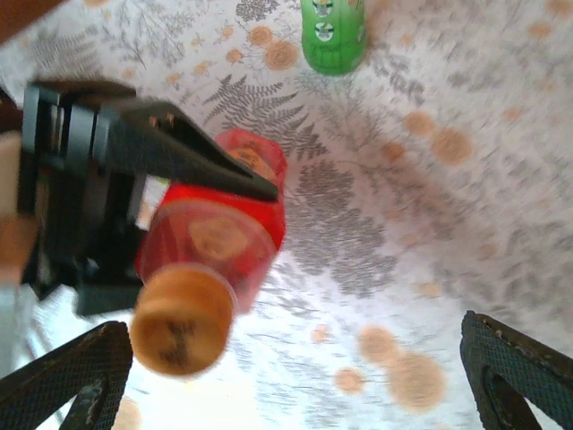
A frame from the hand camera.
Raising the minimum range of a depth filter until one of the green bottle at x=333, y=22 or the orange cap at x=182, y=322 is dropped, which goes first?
The orange cap.
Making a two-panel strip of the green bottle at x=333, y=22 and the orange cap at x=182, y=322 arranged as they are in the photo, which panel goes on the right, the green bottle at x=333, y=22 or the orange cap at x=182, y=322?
The green bottle.
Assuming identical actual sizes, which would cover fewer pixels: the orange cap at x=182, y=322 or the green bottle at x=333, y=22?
The green bottle.
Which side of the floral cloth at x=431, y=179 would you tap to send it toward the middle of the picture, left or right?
Right.
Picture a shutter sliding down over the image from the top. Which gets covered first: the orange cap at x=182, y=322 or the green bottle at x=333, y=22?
The green bottle.
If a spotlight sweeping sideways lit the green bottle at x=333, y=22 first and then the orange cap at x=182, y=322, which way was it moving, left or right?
Left.
